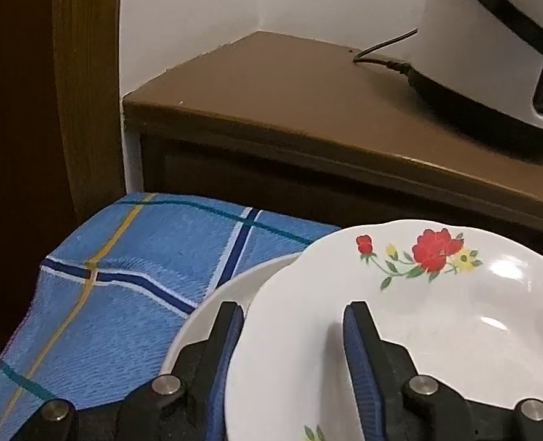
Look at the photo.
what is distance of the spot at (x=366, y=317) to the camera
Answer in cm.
10.8 cm
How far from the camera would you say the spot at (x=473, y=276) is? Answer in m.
0.156 m
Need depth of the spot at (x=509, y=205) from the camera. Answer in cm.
25.2 cm
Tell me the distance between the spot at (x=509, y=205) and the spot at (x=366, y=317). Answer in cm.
21.6 cm
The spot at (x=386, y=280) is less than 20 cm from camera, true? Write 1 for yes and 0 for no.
1
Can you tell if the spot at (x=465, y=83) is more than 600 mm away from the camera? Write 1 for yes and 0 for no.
0
